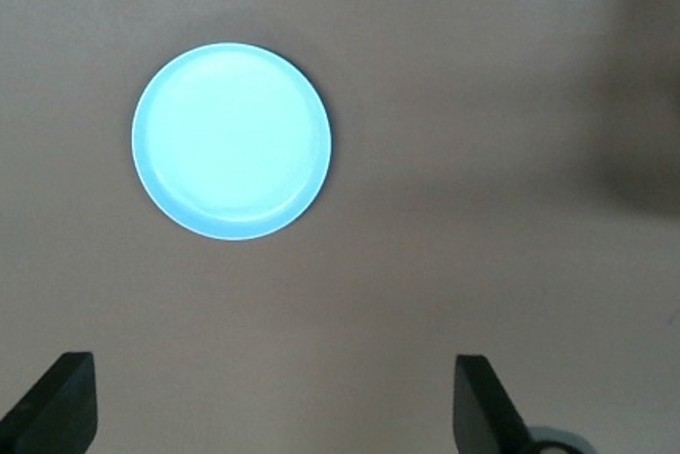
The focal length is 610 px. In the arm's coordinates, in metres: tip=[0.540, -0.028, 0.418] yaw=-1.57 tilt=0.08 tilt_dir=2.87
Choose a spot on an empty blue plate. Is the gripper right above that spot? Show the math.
Empty blue plate: pixel (230, 139)
Where the gripper would land: (311, 152)
Offset right in the picture ≈ -0.077 m
Offset up in the picture ≈ 0.013 m
Picture right, in the arm's axes = (cos(yaw), sin(yaw)) = (cos(-1.57), sin(-1.57)) = (0.001, -1.000)
Picture up, in the arm's axes = (-sin(yaw), cos(yaw)) = (1.000, 0.001)
Move = offset right * picture right + offset up * picture up = -0.077 * (0.001, -1.000) + 0.013 * (1.000, 0.001) = (0.013, 0.077) m
Target = tip + move = (0.540, -0.028) + (0.013, 0.077) = (0.553, 0.049) m
Length of the move = sqrt(0.013^2 + 0.077^2) = 0.078 m
Lined up (within 0.02 m)? 0.078 >= 0.02, so no
